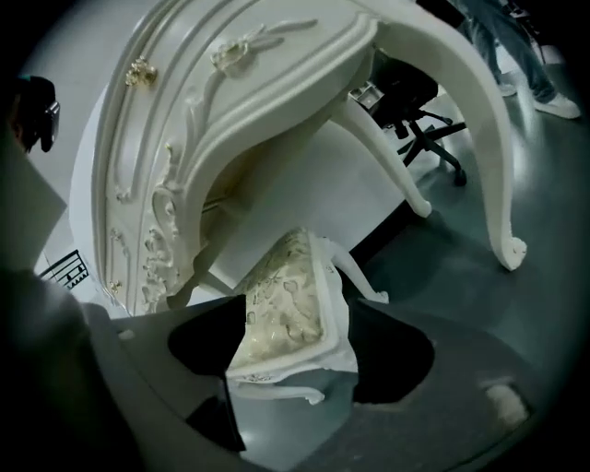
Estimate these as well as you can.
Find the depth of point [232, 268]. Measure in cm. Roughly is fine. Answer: Roughly 67 cm.
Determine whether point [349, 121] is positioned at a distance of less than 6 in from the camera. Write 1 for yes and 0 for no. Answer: 0
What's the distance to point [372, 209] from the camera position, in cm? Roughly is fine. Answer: Roughly 53 cm.
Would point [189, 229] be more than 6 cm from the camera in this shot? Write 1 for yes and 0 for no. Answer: 1
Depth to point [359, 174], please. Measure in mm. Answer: Roughly 484 mm.
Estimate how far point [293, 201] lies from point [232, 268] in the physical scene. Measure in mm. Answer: Roughly 461 mm.
